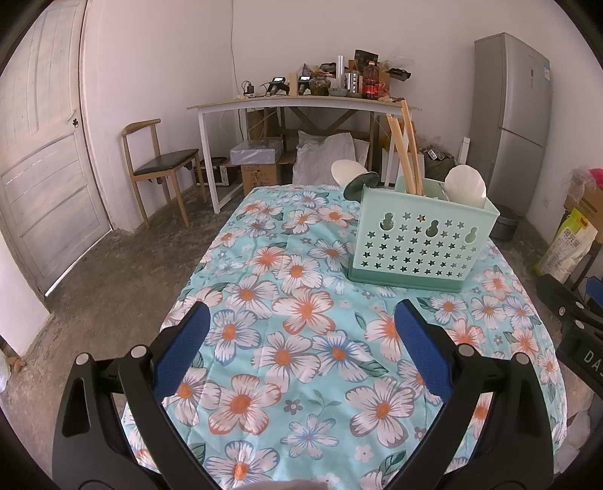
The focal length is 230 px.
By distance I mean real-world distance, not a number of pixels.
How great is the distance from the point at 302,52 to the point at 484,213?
2362 millimetres

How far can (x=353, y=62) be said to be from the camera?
1573 millimetres

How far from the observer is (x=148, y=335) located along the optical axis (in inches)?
28.17

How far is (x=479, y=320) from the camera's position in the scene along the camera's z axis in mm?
238

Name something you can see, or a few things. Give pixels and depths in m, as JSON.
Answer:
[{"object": "white spoon", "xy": [465, 185], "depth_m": 0.246}, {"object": "mint caddy", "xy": [418, 245], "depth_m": 0.268}, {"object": "flowered counter", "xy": [263, 286], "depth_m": 0.288}]

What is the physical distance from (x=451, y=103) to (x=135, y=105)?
8.813ft

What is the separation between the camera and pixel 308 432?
0.154 metres

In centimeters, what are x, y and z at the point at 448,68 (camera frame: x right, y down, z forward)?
(140.0, -164.6, 142.1)

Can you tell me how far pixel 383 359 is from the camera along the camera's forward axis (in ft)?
0.702

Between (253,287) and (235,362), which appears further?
(253,287)

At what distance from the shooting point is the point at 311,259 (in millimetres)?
323

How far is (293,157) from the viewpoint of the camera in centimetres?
145.4

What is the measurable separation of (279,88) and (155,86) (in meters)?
0.958

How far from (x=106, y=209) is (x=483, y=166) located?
3060 millimetres

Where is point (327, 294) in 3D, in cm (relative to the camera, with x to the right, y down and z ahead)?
(3.1, 6.8, 28.3)

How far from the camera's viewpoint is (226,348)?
22.2 cm

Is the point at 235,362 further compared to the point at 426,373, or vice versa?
the point at 235,362

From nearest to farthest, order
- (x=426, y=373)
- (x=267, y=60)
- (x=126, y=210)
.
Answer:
(x=426, y=373) < (x=126, y=210) < (x=267, y=60)
